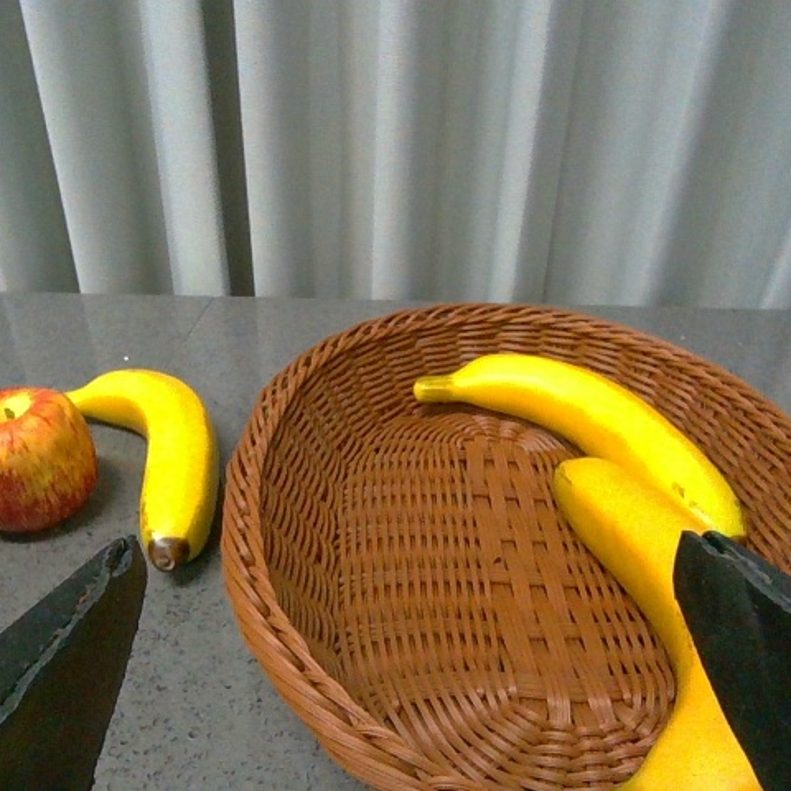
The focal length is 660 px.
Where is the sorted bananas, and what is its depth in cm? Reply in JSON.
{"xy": [584, 414], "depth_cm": 36.2}
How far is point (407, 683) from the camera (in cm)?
24.9
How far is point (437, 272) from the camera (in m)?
0.65
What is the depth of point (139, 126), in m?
0.60
